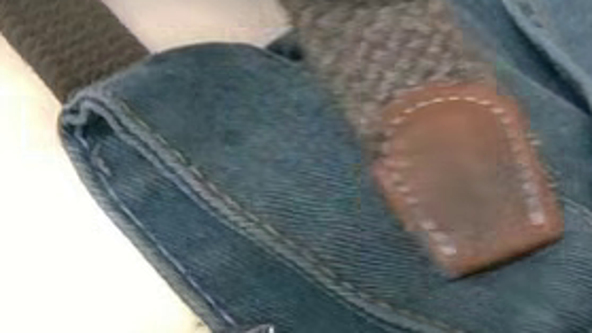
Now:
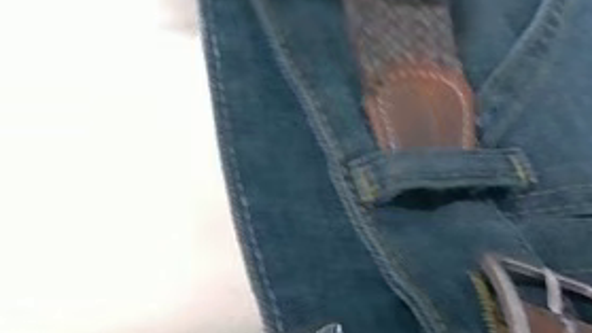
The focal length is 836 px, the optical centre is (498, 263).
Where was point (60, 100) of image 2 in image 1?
out of view
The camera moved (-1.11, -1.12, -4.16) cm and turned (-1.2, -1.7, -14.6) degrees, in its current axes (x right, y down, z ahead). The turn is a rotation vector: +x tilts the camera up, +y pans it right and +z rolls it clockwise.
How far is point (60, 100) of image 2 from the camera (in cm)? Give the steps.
Match in image 1: out of view, so can't triangulate
Depth by eye ≈ 21.9 cm
